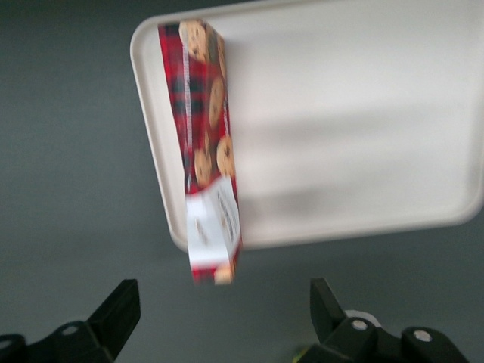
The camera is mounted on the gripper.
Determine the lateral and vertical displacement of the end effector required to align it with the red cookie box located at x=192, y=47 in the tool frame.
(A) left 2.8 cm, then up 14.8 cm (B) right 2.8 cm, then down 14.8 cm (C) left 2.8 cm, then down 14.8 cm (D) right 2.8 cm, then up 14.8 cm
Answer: (A)
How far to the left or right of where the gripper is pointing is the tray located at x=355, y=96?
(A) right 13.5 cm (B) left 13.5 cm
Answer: (A)
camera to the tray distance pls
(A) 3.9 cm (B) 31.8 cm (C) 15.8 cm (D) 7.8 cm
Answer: (B)
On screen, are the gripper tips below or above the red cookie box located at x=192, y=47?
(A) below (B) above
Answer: (A)
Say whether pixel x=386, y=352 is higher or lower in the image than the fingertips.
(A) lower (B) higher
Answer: (A)
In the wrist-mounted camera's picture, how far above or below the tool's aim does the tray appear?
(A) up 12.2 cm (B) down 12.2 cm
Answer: (A)
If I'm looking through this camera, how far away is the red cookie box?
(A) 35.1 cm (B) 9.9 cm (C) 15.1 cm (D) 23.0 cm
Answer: (D)
